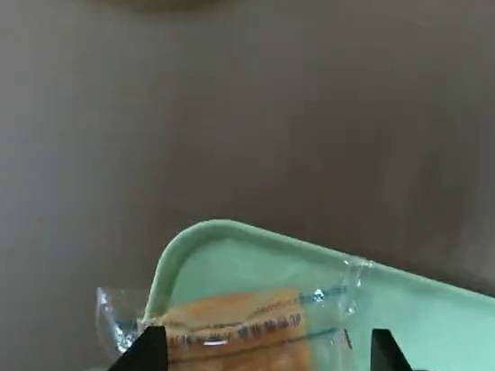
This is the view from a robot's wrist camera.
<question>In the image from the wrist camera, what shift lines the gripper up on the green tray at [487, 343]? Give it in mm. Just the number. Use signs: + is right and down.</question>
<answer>+129, +32</answer>
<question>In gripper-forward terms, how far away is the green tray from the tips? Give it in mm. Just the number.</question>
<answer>55</answer>
